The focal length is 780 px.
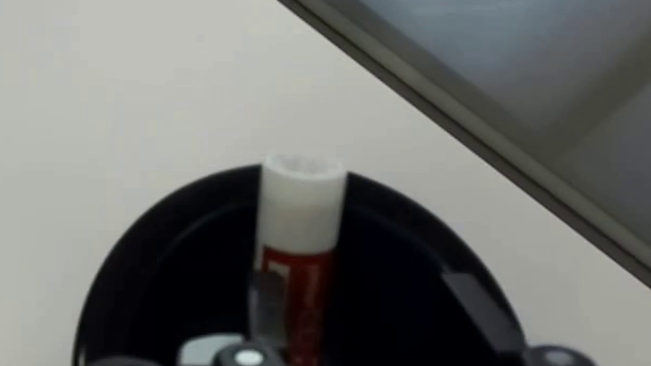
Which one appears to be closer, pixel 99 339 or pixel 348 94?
pixel 99 339

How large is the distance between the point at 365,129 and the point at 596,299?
10.6 centimetres

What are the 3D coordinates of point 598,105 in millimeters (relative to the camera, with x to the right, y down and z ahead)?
(359, -102, 1122)

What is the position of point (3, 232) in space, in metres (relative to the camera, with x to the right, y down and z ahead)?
(-0.106, 0.016, 0.246)

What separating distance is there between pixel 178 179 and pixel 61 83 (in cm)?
5.6

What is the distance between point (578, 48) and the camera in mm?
1083

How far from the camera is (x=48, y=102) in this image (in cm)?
27.2

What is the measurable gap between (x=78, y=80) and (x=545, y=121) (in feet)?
3.23

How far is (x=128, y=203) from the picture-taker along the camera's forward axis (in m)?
0.27

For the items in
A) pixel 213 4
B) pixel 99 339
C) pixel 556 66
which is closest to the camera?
pixel 99 339

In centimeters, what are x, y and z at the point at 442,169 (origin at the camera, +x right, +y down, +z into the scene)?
(4.4, -0.5, 31.3)

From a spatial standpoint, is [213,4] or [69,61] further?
[213,4]

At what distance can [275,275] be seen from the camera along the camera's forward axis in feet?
0.52

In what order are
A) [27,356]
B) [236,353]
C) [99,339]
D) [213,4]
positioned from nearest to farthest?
[236,353]
[99,339]
[27,356]
[213,4]

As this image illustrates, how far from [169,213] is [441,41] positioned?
3.462 ft

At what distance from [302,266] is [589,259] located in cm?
17.8

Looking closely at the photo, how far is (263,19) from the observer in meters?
0.32

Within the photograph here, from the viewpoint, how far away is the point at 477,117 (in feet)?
4.08

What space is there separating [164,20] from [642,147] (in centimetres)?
95.3

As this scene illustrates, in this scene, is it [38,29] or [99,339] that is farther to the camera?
[38,29]

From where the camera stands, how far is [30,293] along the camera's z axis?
0.786 ft

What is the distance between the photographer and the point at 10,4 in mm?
284

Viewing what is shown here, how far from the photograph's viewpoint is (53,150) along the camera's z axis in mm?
264
